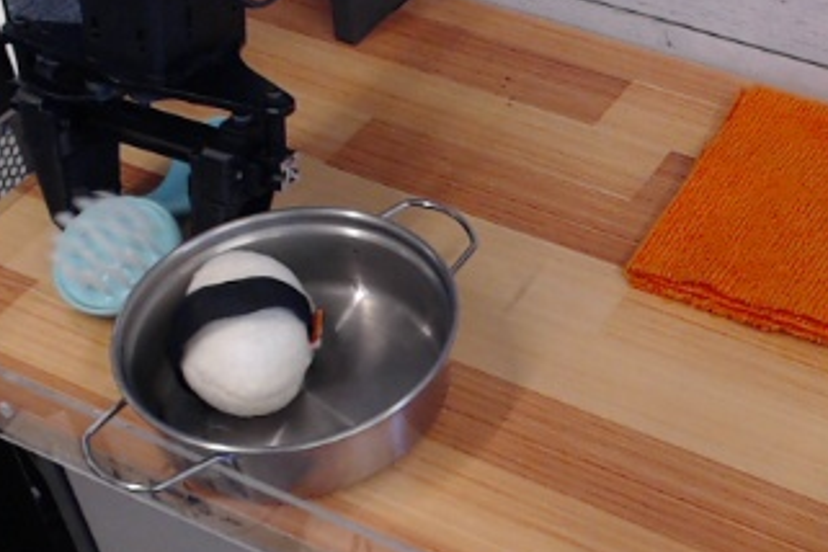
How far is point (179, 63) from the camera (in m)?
0.477
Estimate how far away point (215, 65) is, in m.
0.486
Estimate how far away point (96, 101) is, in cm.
49.8
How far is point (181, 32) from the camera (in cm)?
47.4
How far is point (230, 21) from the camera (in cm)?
49.5
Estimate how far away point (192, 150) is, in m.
0.487
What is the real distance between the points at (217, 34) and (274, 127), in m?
0.041
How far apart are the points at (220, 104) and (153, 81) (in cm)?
2.2
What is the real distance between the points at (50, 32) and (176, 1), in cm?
5.5
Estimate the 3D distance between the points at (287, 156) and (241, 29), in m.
0.051
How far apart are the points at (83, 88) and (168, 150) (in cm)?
4.0
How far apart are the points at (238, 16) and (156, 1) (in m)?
0.043
